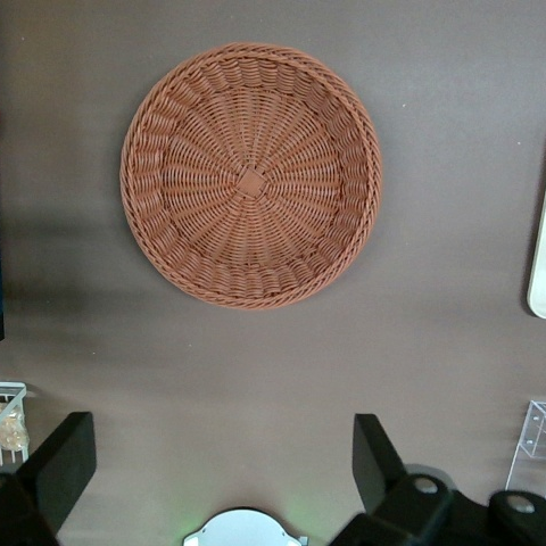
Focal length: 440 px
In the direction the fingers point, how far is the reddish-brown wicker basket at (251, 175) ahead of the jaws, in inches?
That'd be 15.3 in.

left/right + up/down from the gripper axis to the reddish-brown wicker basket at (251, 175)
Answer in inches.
Move the gripper 0.2 in right and 4.5 in up.

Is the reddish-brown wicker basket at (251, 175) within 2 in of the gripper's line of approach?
No

